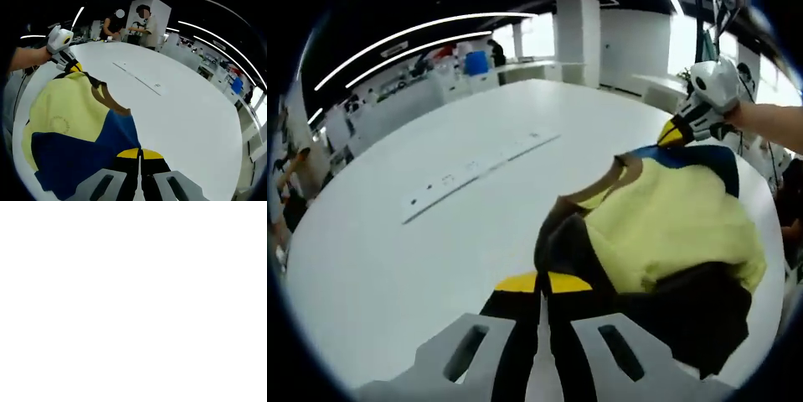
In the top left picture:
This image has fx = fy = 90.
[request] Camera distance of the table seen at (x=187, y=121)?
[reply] Approximately 19.2 cm.
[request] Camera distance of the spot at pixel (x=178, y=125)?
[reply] Approximately 18.0 cm.
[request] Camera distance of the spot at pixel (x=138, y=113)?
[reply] Approximately 19.0 cm.
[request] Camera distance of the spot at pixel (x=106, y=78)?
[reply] Approximately 27.1 cm.
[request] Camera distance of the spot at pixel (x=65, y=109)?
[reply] Approximately 14.1 cm.
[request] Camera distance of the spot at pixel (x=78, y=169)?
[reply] Approximately 8.4 cm.
